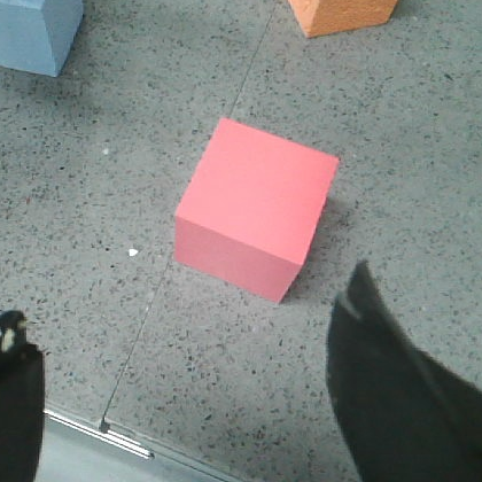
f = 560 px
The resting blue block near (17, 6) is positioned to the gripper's left.
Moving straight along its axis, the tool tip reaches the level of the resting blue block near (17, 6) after 0.240 meters.
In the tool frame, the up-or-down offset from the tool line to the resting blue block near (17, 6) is 0.057 meters up.
